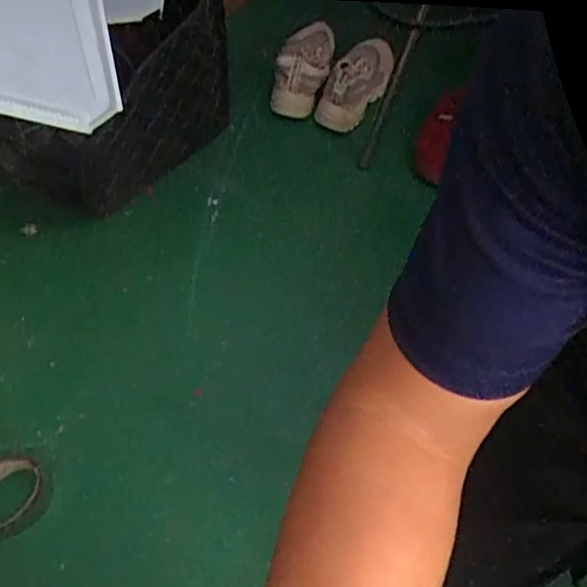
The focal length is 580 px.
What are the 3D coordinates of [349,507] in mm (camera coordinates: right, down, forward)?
(28, 108, 291)

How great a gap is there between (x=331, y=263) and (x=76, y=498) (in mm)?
624

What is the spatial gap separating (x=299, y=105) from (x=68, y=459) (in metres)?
0.72

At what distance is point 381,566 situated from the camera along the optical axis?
10.86 inches

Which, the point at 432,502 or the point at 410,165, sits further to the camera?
the point at 410,165

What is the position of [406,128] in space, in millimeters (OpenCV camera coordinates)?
(198, -291, 1014)

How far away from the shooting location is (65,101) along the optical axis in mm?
365

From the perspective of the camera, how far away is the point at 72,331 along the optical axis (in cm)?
89.2

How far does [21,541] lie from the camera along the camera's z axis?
0.73m

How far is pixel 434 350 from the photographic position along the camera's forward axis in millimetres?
291

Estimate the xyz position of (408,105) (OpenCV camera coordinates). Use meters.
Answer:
(0.199, -0.324, 0.992)

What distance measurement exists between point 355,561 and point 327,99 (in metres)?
0.95

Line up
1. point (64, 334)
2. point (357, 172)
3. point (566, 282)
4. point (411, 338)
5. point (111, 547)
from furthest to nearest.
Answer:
point (357, 172), point (64, 334), point (111, 547), point (411, 338), point (566, 282)

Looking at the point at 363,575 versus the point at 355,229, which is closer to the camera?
the point at 363,575

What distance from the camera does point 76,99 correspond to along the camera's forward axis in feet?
1.17

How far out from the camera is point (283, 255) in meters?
1.21

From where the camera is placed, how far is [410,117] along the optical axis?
100.8cm

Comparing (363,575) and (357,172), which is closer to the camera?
(363,575)

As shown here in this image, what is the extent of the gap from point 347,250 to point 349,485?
852mm

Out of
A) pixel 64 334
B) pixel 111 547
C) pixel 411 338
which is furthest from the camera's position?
pixel 64 334

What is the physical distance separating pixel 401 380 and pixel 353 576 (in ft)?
0.32

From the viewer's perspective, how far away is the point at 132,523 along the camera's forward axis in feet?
2.50

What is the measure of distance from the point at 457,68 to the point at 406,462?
36.23 inches
